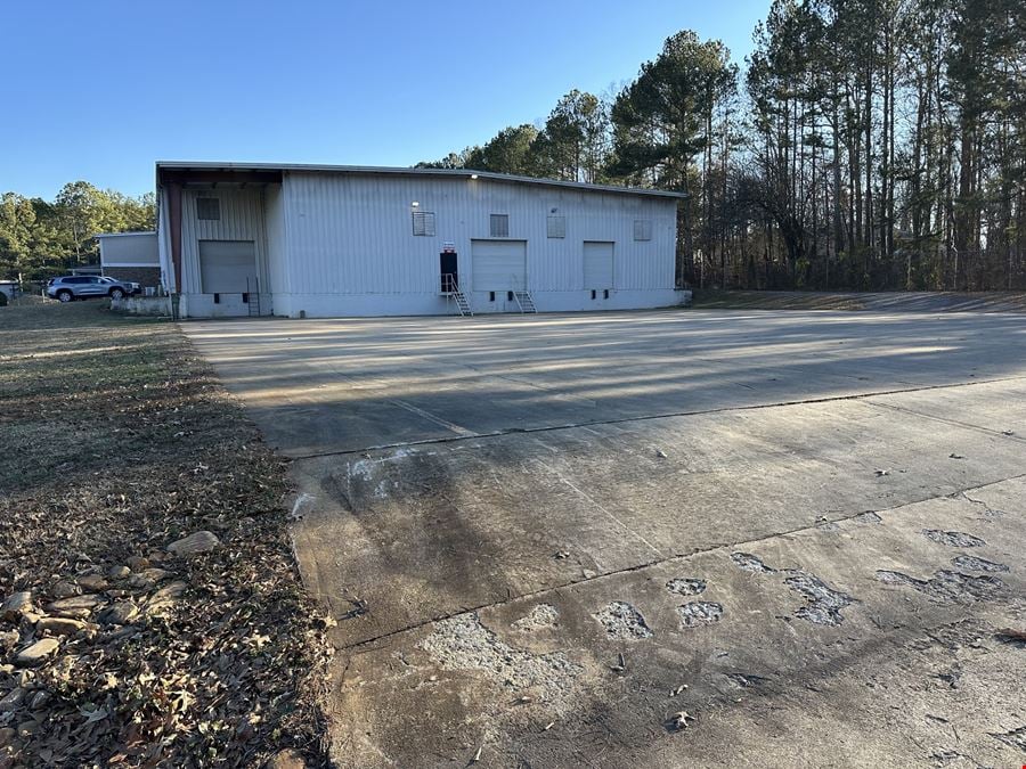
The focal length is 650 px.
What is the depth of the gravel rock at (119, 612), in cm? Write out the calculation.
Endpoints: (99, 619), (139, 607)
Actual span ≈ 15.9 cm
Span in pixels = √((139 − 99)² + (619 − 607)²) = 42 px
Depth = focal length × actual span / span in pixels = 650 × 15.9 / 42 = 246.1 cm
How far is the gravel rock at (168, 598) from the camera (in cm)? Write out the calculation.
Endpoints: (147, 614), (183, 582)
Actual span ≈ 19.6 cm
Span in pixels = √((183 − 147)² + (614 − 582)²) = 48 px
Depth = focal length × actual span / span in pixels = 650 × 19.6 / 48 = 265.4 cm
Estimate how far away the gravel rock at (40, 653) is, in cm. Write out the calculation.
Endpoints: (17, 664), (58, 640)
Actual span ≈ 16.9 cm
Span in pixels = √((58 − 17)² + (664 − 640)²) = 48 px
Depth = focal length × actual span / span in pixels = 650 × 16.9 / 48 = 228.9 cm
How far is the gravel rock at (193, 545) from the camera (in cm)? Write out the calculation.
Endpoints: (166, 549), (218, 538)
Actual span ≈ 25.2 cm
Span in pixels = √((218 − 166)² + (549 − 538)²) = 53 px
Depth = focal length × actual span / span in pixels = 650 × 25.2 / 53 = 309.1 cm
